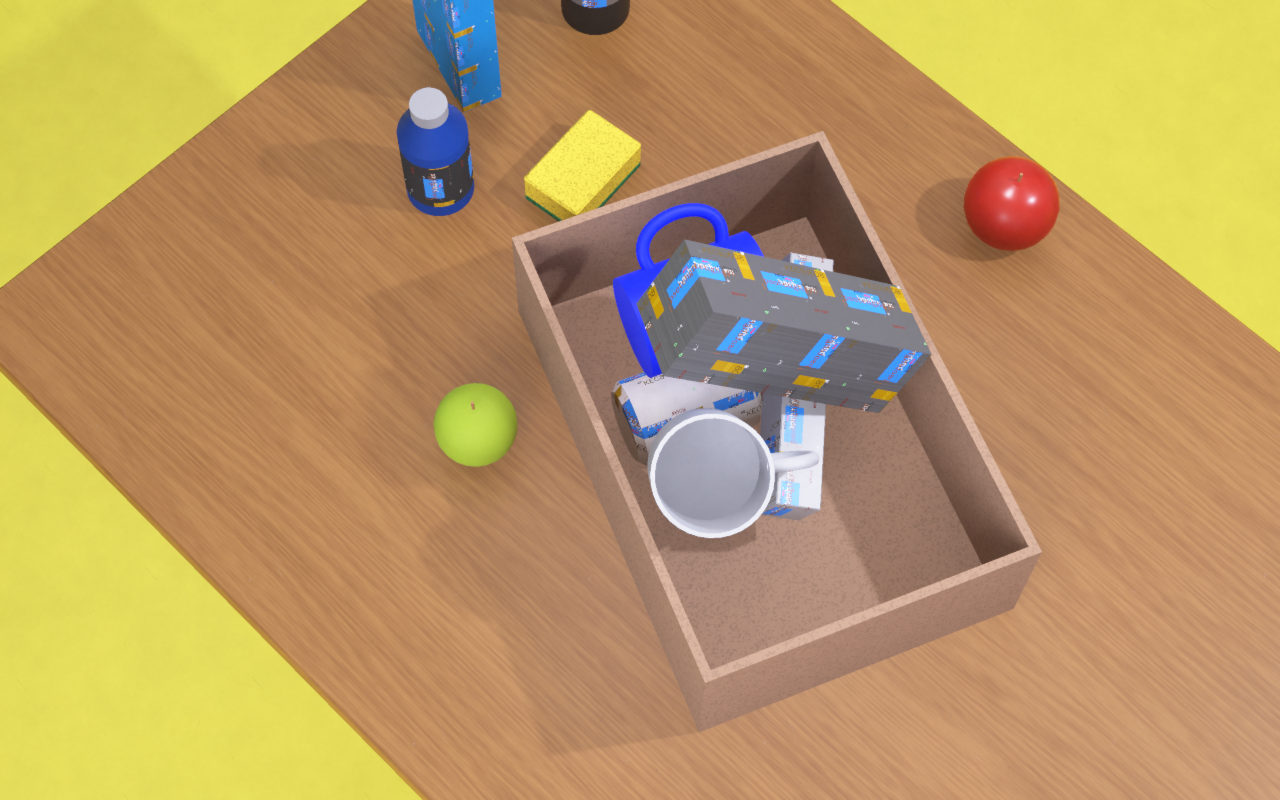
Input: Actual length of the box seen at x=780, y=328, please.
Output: My estimate is 22 centimetres.
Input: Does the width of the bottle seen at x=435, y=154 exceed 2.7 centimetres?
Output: Yes.
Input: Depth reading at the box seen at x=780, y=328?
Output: The depth is 145 centimetres.
